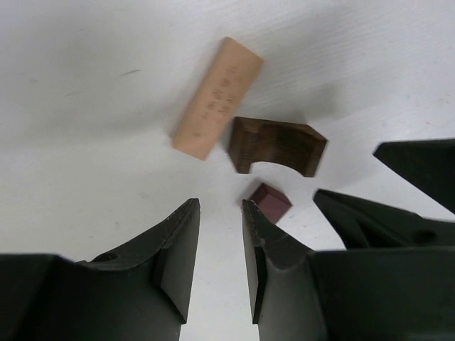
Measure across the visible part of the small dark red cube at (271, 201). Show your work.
Real size ≈ 3.1 cm
Endpoints: (258, 188), (284, 214)
Apparent size = √((284 - 258)² + (214 - 188)²) = 37 px
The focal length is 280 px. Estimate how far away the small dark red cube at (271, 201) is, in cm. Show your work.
Depth = focal length × real size / apparent size = 280 × 3.1 / 37 = 23.5 cm
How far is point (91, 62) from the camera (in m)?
0.154
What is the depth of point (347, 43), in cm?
18.4
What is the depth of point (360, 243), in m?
0.147
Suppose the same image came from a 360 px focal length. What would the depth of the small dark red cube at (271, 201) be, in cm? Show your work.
Depth = focal length × real size / apparent size = 360 × 3.1 / 37 = 30.2 cm
